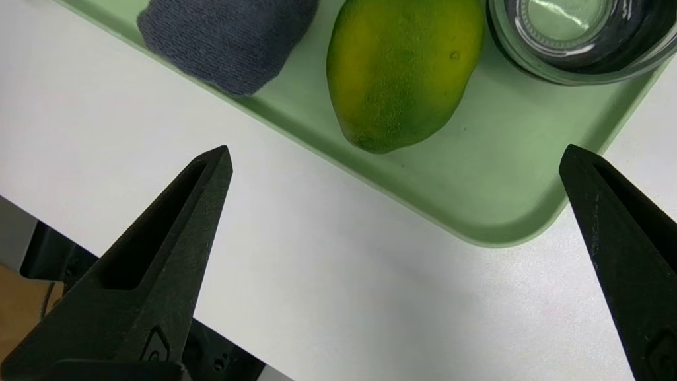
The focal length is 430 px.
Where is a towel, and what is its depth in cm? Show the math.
Pixel: (232, 2)
Endpoints: (137, 17), (313, 17)
Size in the image = 313 - 137 = 176 px
Actual size ≈ 8.1 cm
Depth = focal length × actual size / size in the image = 430 × 8.1 / 176 = 19.8 cm
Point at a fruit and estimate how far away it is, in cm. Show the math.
Pixel: (403, 49)
Endpoints: (334, 21), (468, 81)
Size in the image = √((468 - 334)² + (81 - 21)²) = 147 px
Actual size ≈ 6.0 cm
Depth = focal length × actual size / size in the image = 430 × 6.0 / 147 = 17.6 cm
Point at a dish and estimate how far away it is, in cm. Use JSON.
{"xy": [598, 2], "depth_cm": 19.8}
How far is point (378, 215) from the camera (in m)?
0.245
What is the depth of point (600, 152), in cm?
20.6
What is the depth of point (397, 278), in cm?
24.9
